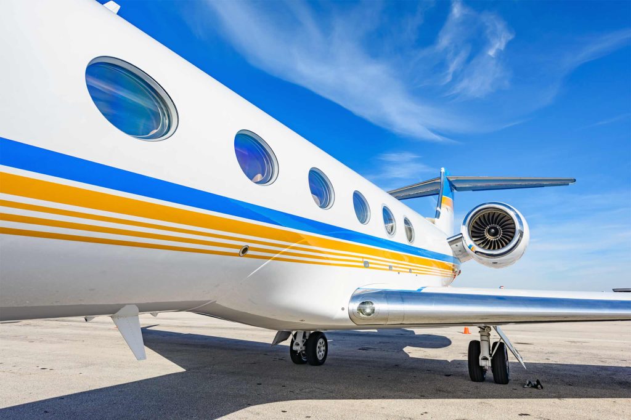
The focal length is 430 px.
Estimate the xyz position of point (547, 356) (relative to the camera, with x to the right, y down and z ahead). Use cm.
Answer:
(475, 300, 880)

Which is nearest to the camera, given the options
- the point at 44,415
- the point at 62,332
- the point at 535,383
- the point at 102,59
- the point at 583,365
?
the point at 102,59

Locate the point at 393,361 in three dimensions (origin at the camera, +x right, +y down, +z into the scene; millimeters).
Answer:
(1432, 2791, 7895)

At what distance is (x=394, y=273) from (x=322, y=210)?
2.38 meters

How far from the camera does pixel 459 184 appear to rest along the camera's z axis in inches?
545

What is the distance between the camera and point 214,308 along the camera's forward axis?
4.16m

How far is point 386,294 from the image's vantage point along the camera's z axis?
5168 mm

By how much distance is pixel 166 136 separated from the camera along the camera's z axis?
10.1ft

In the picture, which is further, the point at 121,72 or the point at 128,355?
the point at 128,355

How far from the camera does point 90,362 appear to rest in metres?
7.20

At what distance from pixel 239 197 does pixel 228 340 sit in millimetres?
7976

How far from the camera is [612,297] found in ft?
17.0

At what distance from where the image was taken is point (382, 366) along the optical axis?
745cm

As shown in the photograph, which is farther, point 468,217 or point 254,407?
point 468,217

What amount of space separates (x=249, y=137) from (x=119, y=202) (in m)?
1.79

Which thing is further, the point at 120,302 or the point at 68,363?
the point at 68,363

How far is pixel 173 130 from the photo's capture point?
3158mm

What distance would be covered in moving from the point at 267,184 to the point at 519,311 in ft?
10.6

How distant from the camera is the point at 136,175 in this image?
8.97 ft

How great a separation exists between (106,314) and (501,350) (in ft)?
17.7

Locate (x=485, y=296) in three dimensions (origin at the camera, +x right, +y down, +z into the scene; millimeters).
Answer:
(2042, 1041, 5168)

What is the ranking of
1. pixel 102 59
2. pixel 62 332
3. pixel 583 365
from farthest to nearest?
pixel 62 332 > pixel 583 365 > pixel 102 59

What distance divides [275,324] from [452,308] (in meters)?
2.07
